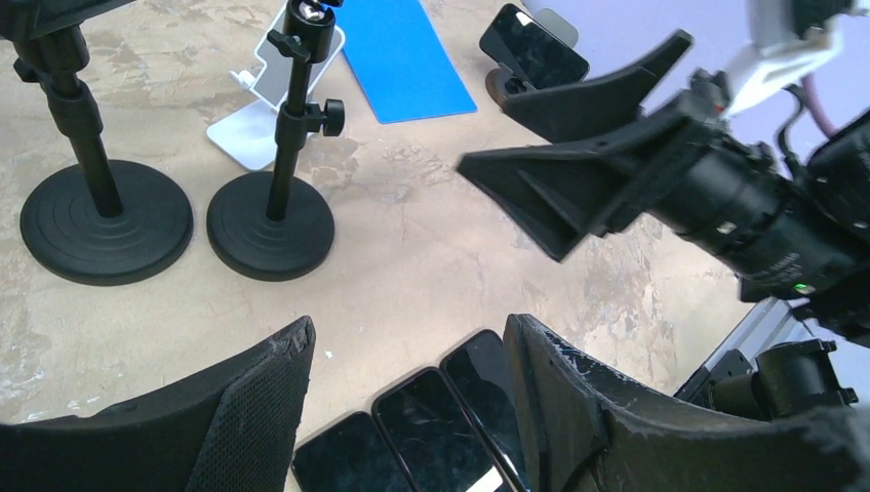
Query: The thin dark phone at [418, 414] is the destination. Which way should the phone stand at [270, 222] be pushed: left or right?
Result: Right.
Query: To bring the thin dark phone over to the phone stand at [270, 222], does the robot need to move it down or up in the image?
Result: Up.
